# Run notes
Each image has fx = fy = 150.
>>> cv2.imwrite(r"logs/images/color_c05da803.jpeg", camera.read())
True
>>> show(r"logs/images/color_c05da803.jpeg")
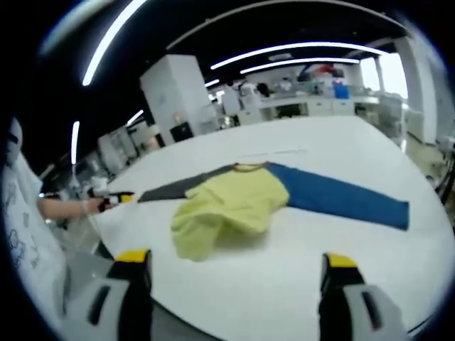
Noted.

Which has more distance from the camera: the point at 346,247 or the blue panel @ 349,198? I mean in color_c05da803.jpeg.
blue panel @ 349,198
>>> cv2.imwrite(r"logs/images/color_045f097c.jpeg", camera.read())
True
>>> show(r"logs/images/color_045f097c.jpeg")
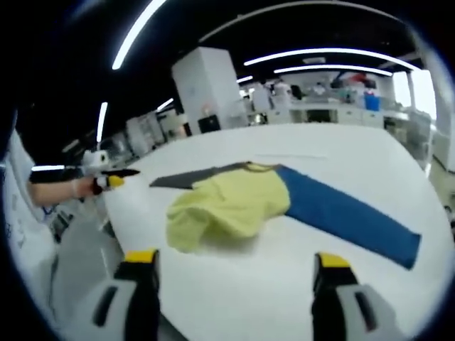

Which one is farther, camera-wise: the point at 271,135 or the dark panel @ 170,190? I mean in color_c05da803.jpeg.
point at 271,135
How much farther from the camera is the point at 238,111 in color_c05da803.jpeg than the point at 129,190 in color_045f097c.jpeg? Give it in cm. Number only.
171.0
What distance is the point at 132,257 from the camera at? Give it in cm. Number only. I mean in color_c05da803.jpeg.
7.8
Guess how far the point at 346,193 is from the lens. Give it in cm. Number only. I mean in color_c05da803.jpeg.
27.2
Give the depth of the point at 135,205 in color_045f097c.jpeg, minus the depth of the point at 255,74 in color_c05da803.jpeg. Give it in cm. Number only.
-474.9
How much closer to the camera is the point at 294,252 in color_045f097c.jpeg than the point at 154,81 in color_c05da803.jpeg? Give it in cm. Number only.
203.1
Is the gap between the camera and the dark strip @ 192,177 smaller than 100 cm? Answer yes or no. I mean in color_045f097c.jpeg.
Yes
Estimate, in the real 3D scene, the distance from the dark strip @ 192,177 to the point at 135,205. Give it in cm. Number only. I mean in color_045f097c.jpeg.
26.2
